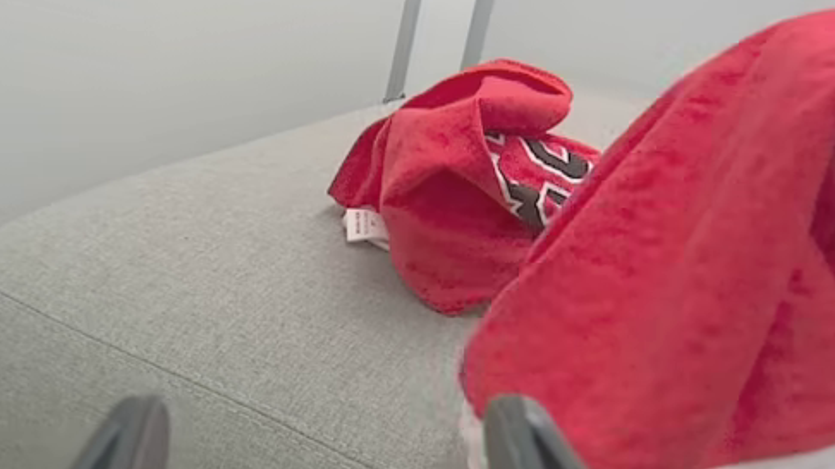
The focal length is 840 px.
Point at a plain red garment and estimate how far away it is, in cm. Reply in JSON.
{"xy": [457, 165], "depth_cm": 37.1}
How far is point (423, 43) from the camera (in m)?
1.468
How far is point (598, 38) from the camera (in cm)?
131.3
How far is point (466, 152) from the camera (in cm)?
37.0
